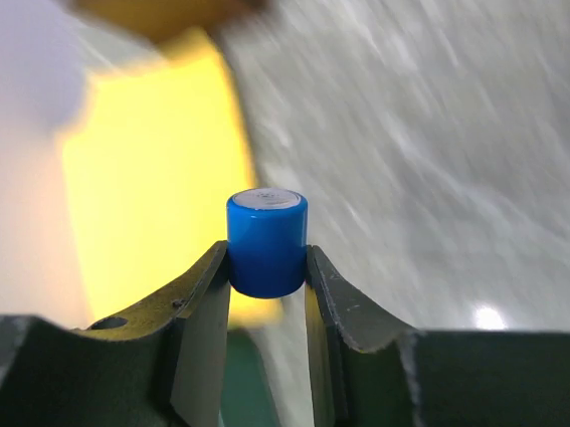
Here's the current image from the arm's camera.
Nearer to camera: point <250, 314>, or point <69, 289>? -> point <250, 314>
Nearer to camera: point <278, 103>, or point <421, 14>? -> point <421, 14>
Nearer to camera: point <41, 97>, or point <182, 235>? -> point <182, 235>
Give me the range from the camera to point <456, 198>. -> 30.5 centimeters
